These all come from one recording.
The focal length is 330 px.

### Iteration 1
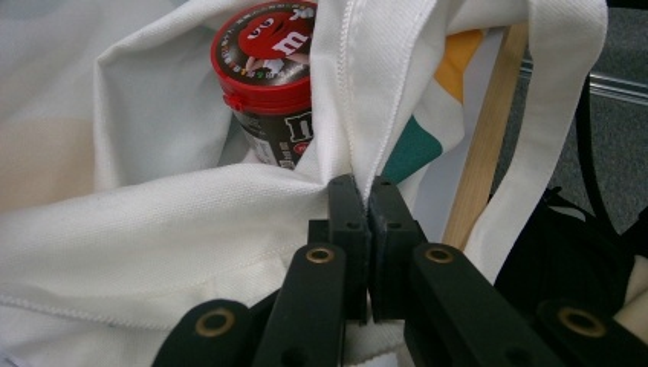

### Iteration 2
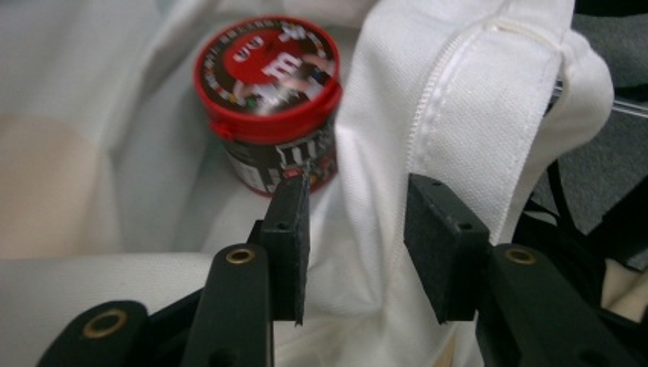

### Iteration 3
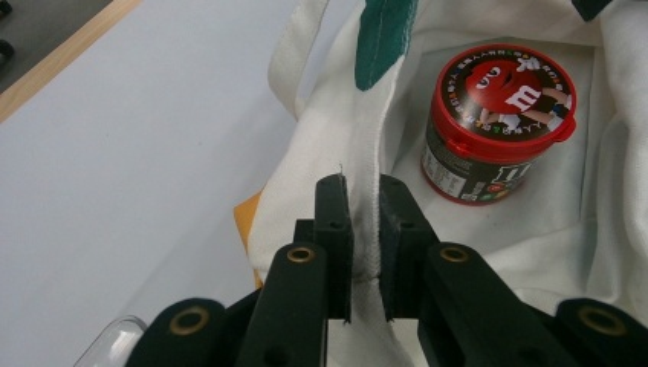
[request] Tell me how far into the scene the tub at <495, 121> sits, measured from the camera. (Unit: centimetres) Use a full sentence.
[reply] Along the camera's viewing axis, the tub at <495, 121> is 15.2 centimetres out.
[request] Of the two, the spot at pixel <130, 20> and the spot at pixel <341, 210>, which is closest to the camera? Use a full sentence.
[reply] Of the spot at pixel <130, 20> and the spot at pixel <341, 210>, nearest the camera position is the spot at pixel <341, 210>.
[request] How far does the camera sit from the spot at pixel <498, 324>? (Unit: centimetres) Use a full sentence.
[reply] Seen from the camera, the spot at pixel <498, 324> lies at a depth of 5.2 centimetres.
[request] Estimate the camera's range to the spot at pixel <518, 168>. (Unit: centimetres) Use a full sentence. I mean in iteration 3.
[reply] The distance between the lens and the spot at pixel <518, 168> is 16.8 centimetres.
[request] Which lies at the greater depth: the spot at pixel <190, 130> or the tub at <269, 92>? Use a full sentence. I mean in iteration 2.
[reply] Out of the spot at pixel <190, 130> and the tub at <269, 92>, the one further from the camera is the spot at pixel <190, 130>.
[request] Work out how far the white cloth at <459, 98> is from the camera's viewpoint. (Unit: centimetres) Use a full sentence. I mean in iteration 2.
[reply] The white cloth at <459, 98> has a depth from the camera of 8.8 centimetres.
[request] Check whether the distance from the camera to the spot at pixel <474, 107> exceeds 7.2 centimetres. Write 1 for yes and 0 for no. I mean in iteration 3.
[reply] 1
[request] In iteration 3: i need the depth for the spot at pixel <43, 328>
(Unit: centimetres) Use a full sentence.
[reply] The spot at pixel <43, 328> has a depth from the camera of 22.2 centimetres.
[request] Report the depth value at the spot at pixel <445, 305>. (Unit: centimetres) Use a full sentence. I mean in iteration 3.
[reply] Along the camera's viewing axis, the spot at pixel <445, 305> is 6.2 centimetres out.
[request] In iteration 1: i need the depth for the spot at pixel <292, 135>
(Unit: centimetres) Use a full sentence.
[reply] The spot at pixel <292, 135> sits 16.7 centimetres from the camera.
